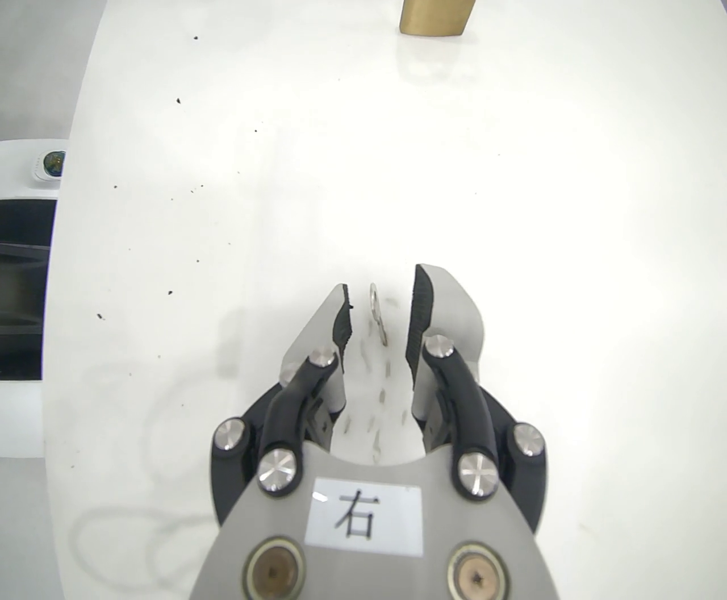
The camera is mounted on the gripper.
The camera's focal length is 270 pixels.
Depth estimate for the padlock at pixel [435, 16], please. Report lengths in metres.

The padlock at pixel [435, 16] sits about 0.166 m away.

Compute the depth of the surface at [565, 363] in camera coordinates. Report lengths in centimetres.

Maybe 15.2 cm.

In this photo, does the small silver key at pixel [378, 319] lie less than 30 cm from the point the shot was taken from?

Yes

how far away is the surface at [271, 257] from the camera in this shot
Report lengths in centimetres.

Close to 14.9 cm.

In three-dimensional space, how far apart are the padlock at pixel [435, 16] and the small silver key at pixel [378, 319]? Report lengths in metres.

0.195 m or so.

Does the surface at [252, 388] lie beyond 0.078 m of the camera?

Yes

